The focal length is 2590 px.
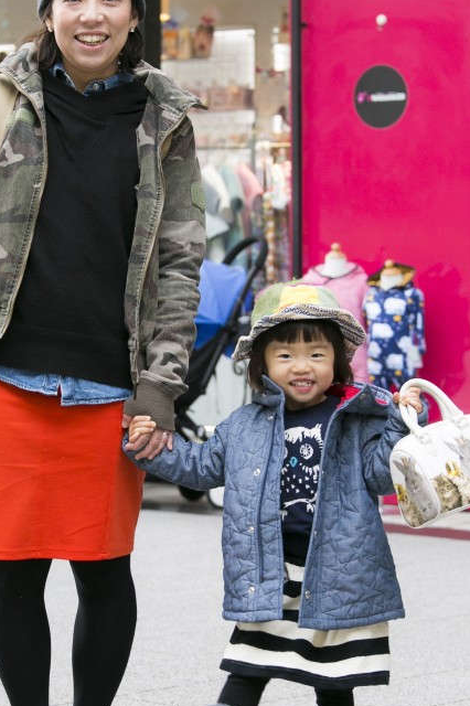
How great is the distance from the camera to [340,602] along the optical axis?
571 cm

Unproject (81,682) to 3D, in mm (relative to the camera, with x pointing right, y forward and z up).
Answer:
(-365, 6134, -781)

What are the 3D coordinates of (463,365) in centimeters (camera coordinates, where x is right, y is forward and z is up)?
(123, 1387, -7)

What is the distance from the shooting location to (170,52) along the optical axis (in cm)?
1634

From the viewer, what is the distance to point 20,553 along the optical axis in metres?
6.00

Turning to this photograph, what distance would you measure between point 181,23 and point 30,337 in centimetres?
1048

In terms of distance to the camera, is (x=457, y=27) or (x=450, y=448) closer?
(x=450, y=448)

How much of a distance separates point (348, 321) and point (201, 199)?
0.63 m

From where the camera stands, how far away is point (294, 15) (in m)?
14.5

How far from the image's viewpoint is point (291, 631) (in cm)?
580

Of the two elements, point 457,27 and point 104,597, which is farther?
point 457,27

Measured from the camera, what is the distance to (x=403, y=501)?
18.2 ft

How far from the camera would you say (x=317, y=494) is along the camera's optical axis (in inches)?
229

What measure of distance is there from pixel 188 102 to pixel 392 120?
796cm

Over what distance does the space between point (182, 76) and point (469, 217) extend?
3.22m

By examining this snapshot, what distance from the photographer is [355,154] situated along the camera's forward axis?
14332 millimetres

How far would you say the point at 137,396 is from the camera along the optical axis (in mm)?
6039

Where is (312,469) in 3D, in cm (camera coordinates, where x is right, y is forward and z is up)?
(18, 590, -27)

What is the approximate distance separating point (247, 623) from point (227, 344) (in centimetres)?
832

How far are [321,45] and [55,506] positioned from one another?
8.76 m
